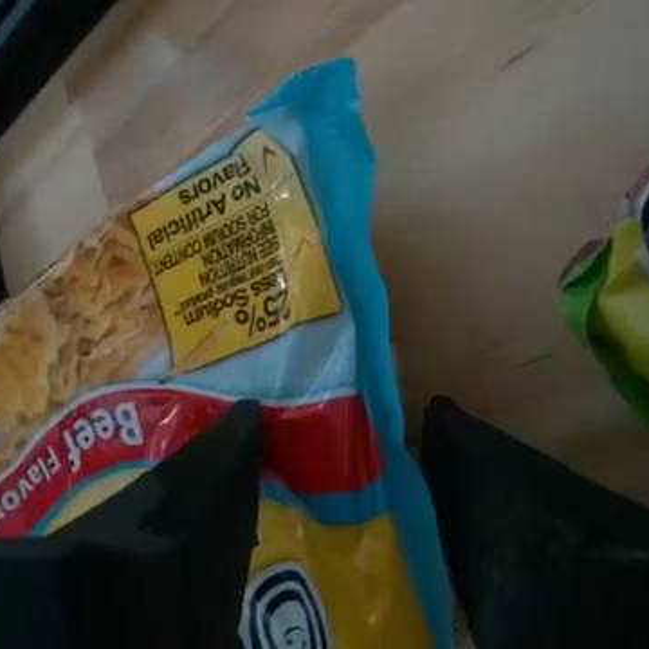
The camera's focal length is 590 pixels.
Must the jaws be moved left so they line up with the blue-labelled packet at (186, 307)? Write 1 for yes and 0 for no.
1
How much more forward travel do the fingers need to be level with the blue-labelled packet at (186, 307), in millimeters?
Ignoring sideways offset, the blue-labelled packet at (186, 307) is ahead of the fingertips along the tool axis by 6 mm.
